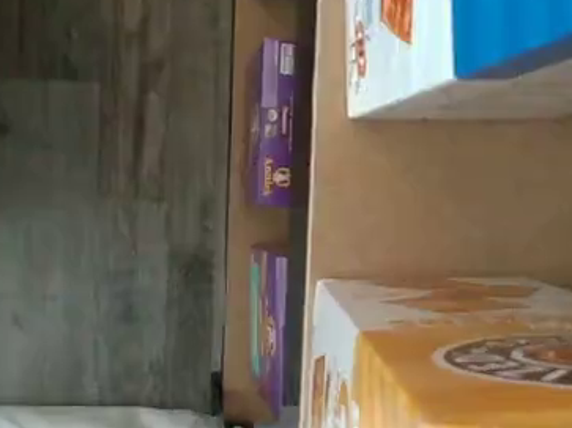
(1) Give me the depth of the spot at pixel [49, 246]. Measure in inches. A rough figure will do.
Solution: Around 40 in.
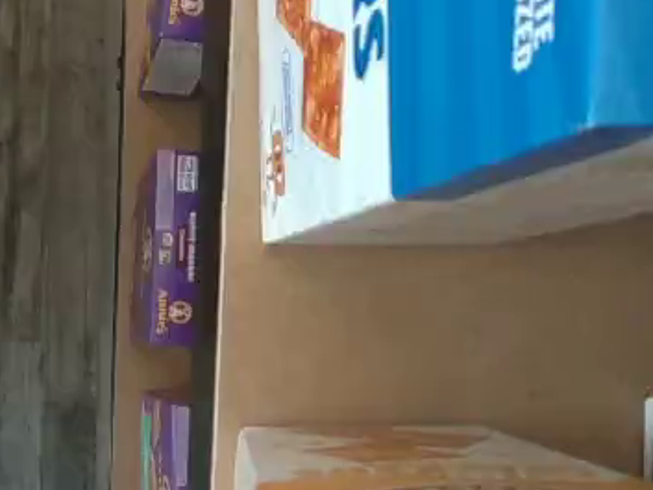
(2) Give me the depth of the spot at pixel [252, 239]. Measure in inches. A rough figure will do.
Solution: Around 13 in.
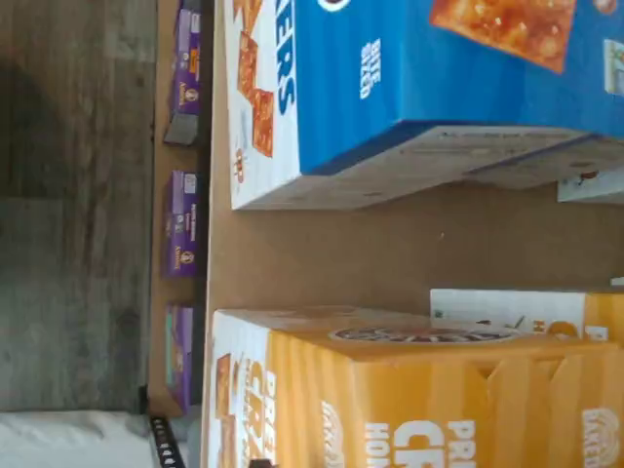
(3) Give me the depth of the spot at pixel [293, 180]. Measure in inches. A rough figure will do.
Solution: Around 9 in.
